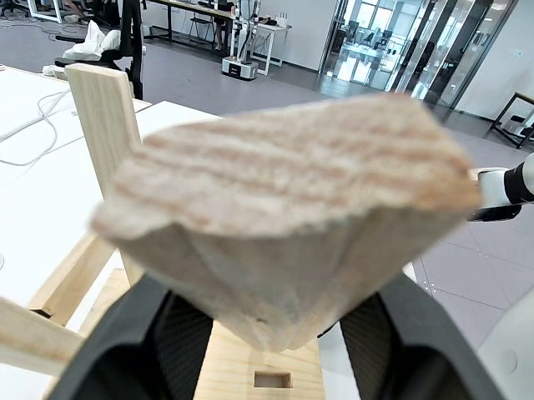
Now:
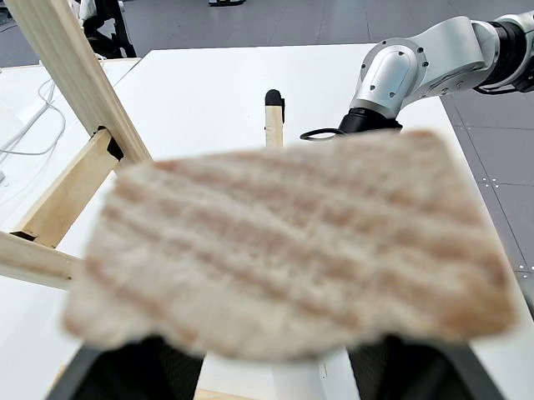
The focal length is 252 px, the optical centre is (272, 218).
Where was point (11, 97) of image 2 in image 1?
[6, 98]
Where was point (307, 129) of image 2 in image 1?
hidden
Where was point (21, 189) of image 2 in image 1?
out of view
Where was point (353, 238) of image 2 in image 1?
moved
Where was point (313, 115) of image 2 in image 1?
hidden
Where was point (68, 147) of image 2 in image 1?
[50, 165]
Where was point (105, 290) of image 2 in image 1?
on the gripper
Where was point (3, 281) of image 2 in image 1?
out of view
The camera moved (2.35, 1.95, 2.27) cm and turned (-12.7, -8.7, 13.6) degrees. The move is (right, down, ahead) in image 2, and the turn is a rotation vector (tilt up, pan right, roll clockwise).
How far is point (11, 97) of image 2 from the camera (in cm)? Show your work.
In image 1: (6, 98)
Lens distortion: small
Without the rotation = (6, 98) rotated by (12.7, 8.7, -13.6) degrees = (30, 108)
Disparity in x = 30 − 11 = 19 px
Pixels from centre = 30 − 272 = -242 px
Depth = (focal length × move right − pixels from centre × move ahead) ÷ disparity = (252 × 2.35 − (-242) × 2.27) ÷ 19 = (592.2 − (-549.34)) ÷ 19 = 1141.54 ÷ 19 = 60.1 cm
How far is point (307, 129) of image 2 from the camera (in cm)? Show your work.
In image 1: hidden, so can't triangulate
Estimated depth ≈ 43.1 cm
